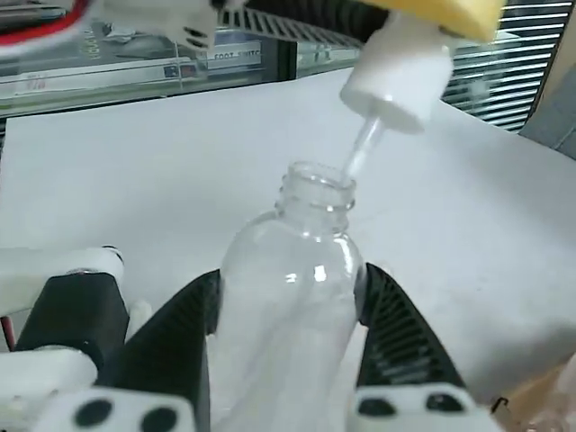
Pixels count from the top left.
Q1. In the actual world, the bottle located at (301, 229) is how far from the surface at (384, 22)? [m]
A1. 0.060 metres

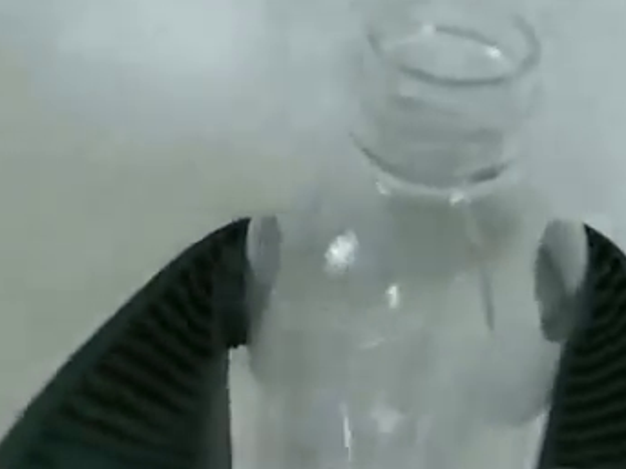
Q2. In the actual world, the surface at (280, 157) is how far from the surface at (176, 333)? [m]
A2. 0.034 metres

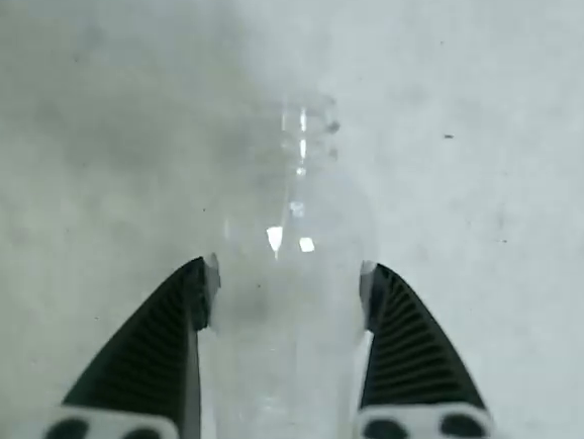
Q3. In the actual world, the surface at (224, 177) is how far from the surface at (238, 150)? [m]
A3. 0.011 metres

